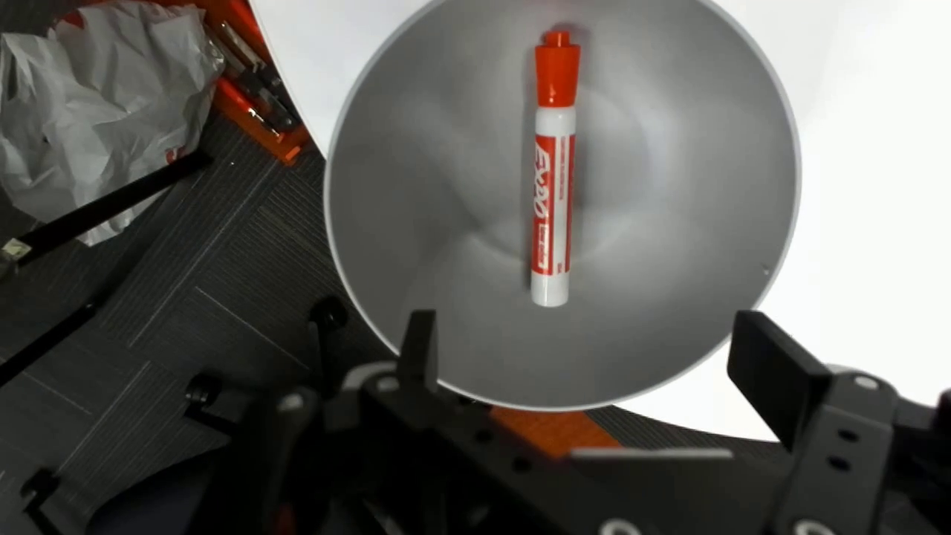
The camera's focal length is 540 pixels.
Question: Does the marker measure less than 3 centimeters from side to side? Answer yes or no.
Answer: yes

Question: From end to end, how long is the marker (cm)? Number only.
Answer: 11.9

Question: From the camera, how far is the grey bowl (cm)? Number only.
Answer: 24.9

